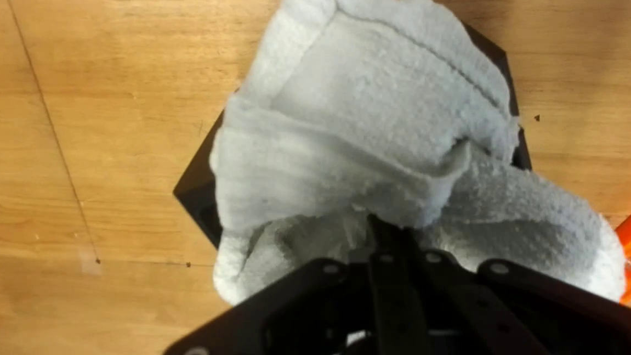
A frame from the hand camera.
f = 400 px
Input: At what distance from the camera does point (154, 259) appear? Answer in meters. A rough figure will do.
Output: 0.36 m or so.
Input: which one closer to camera, point (61, 22) or point (66, 242)?
Output: Point (61, 22), it seems.
Input: Camera-to-point (510, 282) range? Answer in meters. A rough figure will do.
Output: The camera is 0.11 m from point (510, 282).
Input: Determine whether point (129, 88) is positioned at a distance of less than 0.6 m from the camera. Answer yes or no.
Output: yes
Input: What's the depth to point (267, 12)? Answer in meters. A rough figure will do.
Output: Estimated at 0.26 m.
